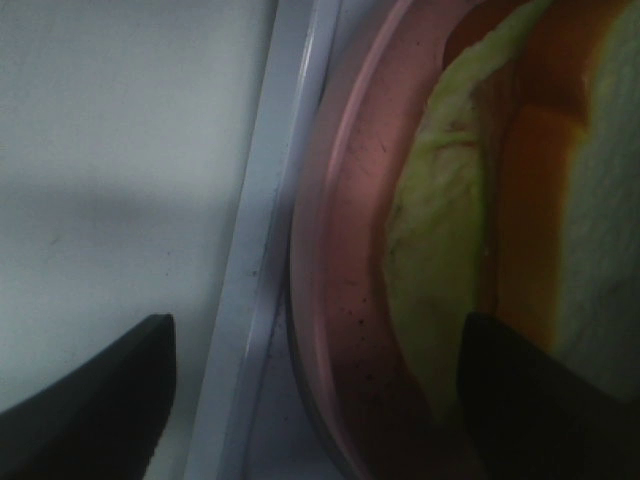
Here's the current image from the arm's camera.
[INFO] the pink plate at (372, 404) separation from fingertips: 4.8 cm
